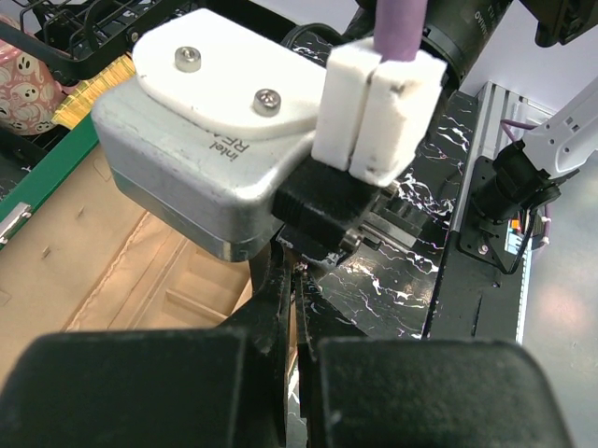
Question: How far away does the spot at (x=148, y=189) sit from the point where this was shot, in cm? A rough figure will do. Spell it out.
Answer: Eight centimetres.

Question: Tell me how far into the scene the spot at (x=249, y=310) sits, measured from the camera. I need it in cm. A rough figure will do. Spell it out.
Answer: Nine centimetres.

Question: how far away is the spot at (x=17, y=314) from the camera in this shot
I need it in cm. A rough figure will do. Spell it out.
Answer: Twenty-seven centimetres.

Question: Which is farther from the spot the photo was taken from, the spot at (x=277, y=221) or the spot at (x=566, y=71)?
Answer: The spot at (x=566, y=71).

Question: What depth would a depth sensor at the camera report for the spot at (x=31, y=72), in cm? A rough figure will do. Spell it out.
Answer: Forty-two centimetres.

